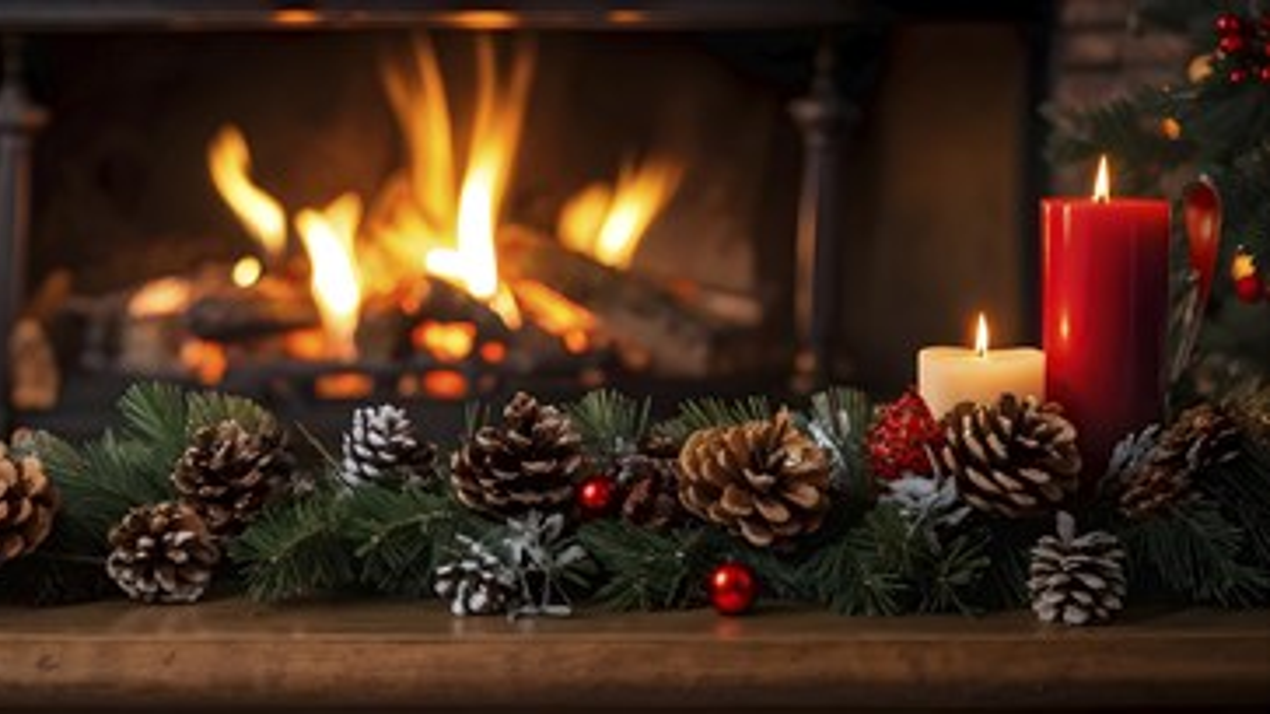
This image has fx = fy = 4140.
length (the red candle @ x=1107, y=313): 0.5 feet
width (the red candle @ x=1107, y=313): 0.2 feet
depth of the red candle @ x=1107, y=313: 6.9 feet
